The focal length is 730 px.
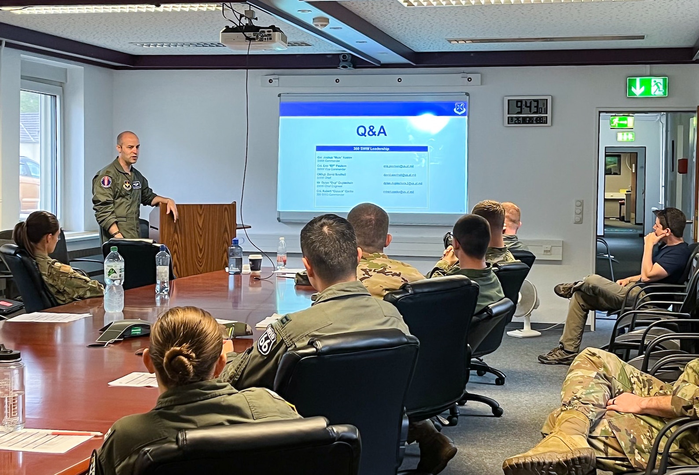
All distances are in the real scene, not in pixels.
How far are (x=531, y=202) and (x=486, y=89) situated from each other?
1.19m

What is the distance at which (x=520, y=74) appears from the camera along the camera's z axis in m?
7.11

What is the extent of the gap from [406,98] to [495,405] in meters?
3.80

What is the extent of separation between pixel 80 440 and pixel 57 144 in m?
6.28

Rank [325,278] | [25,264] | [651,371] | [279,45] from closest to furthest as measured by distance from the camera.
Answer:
[325,278], [651,371], [25,264], [279,45]

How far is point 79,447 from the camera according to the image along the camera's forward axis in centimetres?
163

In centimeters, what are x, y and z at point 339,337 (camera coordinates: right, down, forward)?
(-3, 25, 181)

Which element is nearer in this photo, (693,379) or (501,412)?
(693,379)

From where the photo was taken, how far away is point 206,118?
7.66 metres

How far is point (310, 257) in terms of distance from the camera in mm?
2312

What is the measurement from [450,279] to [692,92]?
5.07 metres

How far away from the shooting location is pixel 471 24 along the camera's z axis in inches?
225

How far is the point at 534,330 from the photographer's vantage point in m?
6.79

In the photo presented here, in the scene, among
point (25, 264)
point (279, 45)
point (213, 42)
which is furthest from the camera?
point (213, 42)

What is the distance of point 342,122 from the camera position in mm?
7422

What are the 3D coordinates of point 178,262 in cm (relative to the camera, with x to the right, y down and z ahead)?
(-122, 18, 523)

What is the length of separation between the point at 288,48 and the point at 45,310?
4.20 metres

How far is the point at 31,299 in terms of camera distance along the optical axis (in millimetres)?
3926

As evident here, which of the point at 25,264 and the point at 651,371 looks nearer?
the point at 651,371

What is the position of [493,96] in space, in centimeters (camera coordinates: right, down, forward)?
(141, -139, 716)

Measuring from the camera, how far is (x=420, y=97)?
7.28m

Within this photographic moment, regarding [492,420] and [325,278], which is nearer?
[325,278]

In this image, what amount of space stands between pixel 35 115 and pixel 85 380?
564 cm
